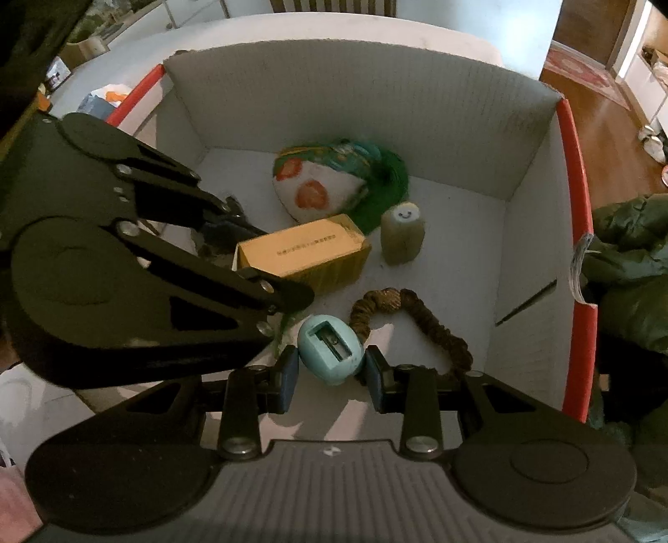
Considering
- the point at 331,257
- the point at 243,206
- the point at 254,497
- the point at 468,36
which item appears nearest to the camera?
the point at 254,497

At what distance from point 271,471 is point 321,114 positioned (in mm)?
205

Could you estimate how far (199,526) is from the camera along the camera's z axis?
0.032 meters

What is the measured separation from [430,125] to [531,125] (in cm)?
6.4

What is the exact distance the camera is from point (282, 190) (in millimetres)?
184

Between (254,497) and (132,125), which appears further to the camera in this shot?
(132,125)

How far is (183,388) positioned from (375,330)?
125 mm

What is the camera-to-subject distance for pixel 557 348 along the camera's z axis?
86 millimetres

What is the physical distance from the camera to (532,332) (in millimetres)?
112

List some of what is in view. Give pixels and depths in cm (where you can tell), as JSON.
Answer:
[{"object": "carton", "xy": [301, 255], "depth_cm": 15.7}, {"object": "box", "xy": [376, 105], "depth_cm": 17.1}, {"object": "teal egg-shaped pencil sharpener", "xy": [330, 349]}]

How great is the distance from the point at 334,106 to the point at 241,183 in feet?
0.311

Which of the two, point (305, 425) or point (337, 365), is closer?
point (337, 365)

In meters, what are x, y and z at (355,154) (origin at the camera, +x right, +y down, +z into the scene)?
(0.015, -0.075, 0.182)

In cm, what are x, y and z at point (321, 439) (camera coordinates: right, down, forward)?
(-0.5, 9.5, 16.2)

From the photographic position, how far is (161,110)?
0.185 metres

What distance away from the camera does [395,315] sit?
0.181 m

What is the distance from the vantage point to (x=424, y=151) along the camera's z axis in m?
0.190

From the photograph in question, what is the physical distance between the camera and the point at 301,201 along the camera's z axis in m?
0.179
